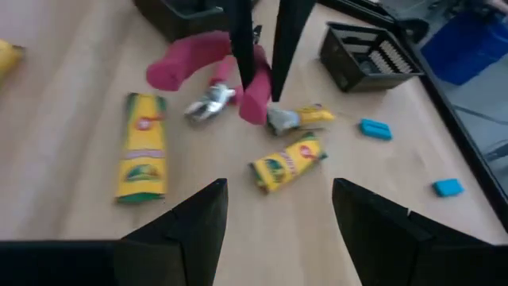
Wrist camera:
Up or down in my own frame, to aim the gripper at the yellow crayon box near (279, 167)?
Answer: down
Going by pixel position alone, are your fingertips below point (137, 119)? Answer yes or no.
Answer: yes
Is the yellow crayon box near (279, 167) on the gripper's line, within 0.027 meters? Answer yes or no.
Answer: no
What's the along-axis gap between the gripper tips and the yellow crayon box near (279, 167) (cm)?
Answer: 13.2 centimeters
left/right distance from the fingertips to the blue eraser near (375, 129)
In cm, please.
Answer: 15.8 centimeters to the right
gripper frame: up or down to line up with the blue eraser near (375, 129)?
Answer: down
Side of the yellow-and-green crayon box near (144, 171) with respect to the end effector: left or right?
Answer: left
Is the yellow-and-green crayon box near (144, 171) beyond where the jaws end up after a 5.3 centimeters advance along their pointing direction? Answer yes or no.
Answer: yes
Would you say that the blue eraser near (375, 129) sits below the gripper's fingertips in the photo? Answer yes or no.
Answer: no
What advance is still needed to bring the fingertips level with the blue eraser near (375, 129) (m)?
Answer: 0.253 meters
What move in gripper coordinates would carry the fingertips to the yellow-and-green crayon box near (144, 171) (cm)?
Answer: 9.7 centimeters to the left, then 3.4 centimeters down, then 8.4 centimeters forward
